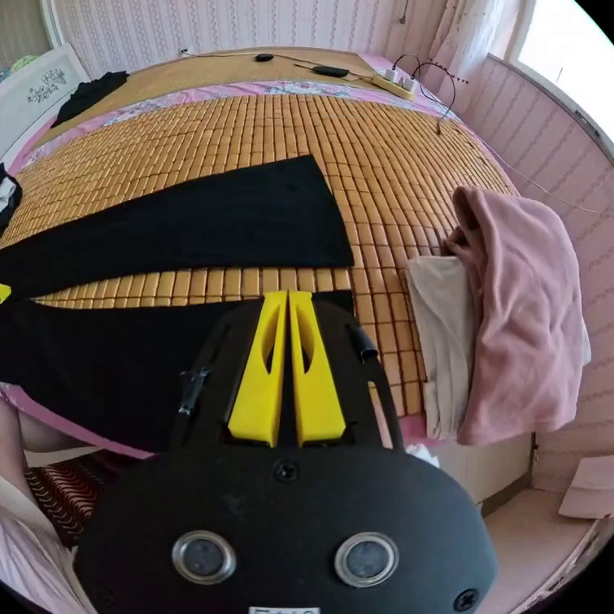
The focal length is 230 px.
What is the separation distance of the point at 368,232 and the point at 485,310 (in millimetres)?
201

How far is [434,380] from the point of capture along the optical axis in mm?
259

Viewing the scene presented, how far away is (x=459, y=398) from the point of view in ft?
0.746

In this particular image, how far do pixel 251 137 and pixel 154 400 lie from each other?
0.532m

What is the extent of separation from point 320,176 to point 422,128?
46.8cm

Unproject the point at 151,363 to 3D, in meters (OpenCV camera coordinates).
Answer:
(-0.192, 0.074, 0.240)

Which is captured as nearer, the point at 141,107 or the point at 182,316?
the point at 182,316

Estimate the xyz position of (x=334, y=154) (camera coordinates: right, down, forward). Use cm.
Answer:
(6.2, -31.0, 40.4)

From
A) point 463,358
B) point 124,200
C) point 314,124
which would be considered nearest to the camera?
point 463,358

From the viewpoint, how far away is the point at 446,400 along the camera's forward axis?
236mm

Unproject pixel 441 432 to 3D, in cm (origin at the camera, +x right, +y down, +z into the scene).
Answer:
(16.9, 15.5, 23.3)

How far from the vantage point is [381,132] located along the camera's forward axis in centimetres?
46.3

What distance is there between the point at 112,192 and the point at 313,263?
1.518 ft

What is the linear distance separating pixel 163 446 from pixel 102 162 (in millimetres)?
683

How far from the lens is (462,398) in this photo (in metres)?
0.225

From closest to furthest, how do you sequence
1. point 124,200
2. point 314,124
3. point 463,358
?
point 463,358, point 124,200, point 314,124

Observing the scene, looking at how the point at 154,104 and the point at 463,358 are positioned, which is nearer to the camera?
the point at 463,358

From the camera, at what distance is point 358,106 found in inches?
20.42

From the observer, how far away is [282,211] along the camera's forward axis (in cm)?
33.5

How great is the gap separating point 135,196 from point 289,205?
31.4cm

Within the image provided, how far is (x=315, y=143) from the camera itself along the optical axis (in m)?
0.415

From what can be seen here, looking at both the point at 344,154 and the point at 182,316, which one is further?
the point at 344,154

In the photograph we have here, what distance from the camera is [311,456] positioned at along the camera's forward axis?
0.163 feet
